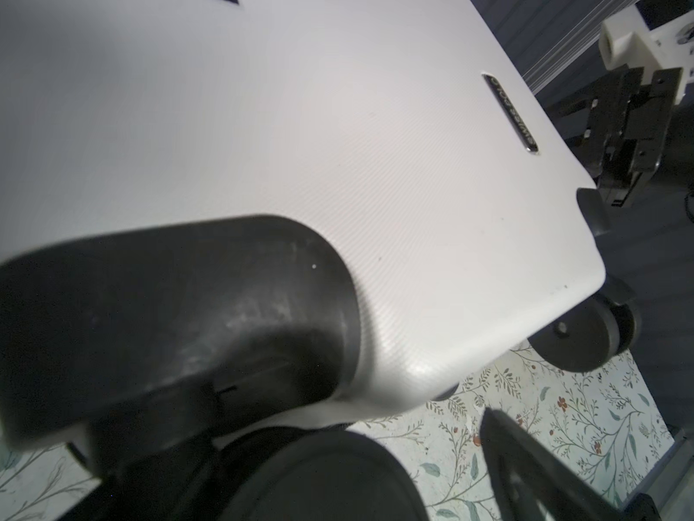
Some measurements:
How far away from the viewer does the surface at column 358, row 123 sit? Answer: 4.6 inches
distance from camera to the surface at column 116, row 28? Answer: 3.3 inches
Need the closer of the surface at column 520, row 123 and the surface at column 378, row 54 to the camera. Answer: The surface at column 378, row 54
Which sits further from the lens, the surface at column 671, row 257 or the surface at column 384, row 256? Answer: The surface at column 671, row 257
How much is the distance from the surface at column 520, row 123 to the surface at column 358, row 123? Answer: 4.9 inches
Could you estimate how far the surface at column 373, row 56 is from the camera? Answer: 5.5 inches
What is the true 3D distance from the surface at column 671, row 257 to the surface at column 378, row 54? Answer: 27.9 inches
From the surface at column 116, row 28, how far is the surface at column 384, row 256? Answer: 4.0 inches
